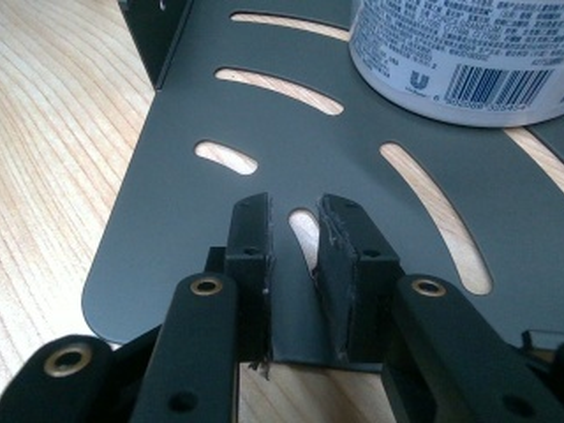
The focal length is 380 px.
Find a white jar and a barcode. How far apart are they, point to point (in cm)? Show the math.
White jar: at (478, 62), depth ≈ 10.7 cm
Barcode: at (494, 89), depth ≈ 11.3 cm
Difference in the image plane ≈ 1.0 cm
Depth difference = 11.3 − 10.7 = 0.6 cm
Distance = √(difference in the image plane² + depth difference²) = √(1.0² + 0.6²) = 1.2 cm
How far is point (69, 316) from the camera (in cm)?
11.1
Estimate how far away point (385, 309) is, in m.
0.070
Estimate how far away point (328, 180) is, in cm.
12.5
